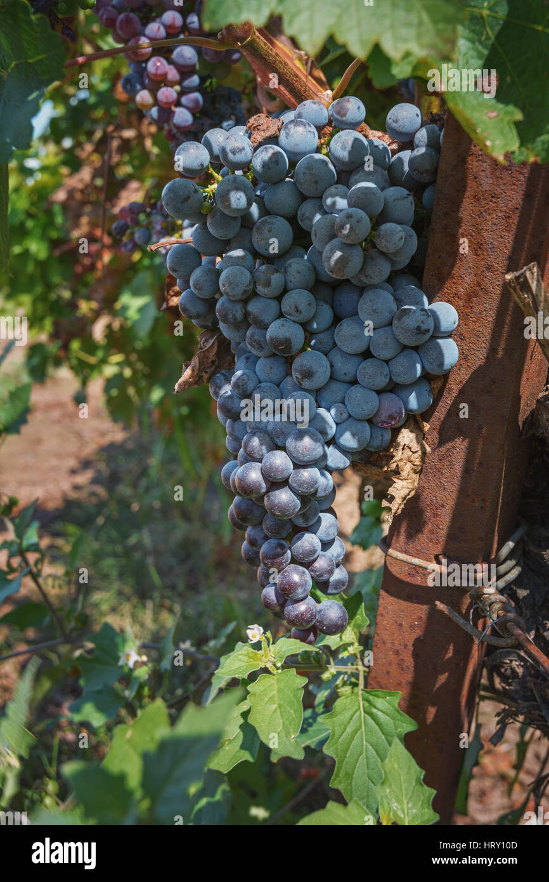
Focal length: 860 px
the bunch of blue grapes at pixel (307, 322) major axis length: 21.4 centimetres
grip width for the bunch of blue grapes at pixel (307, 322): 10.9 centimetres
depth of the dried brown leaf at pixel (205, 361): 37.5 centimetres
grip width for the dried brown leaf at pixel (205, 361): 1.3 centimetres
